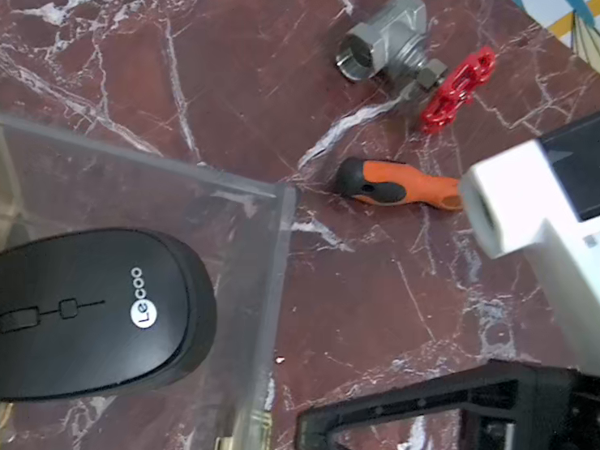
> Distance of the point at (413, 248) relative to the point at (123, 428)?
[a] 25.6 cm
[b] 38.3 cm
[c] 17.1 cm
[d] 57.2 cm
a
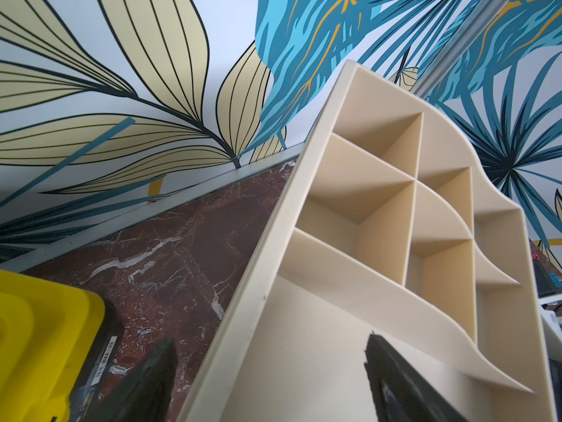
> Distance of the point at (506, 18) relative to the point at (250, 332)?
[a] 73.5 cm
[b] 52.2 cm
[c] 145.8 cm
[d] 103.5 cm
a
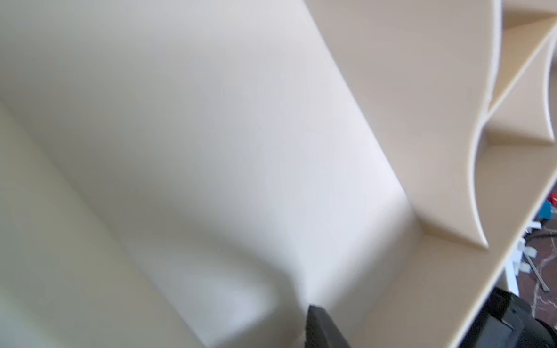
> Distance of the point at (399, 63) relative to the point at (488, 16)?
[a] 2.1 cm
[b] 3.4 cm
a
